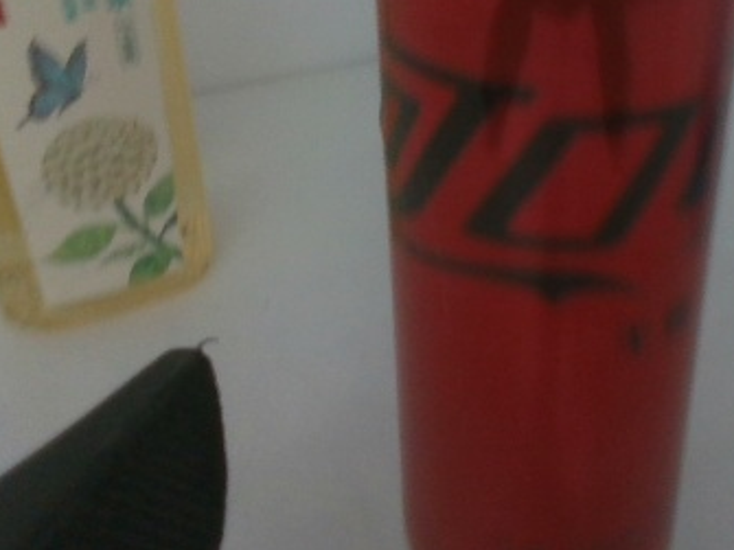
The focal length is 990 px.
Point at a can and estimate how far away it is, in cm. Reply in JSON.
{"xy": [566, 161], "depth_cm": 15.0}
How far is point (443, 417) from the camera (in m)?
0.181
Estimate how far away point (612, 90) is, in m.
0.149
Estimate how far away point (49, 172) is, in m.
0.248
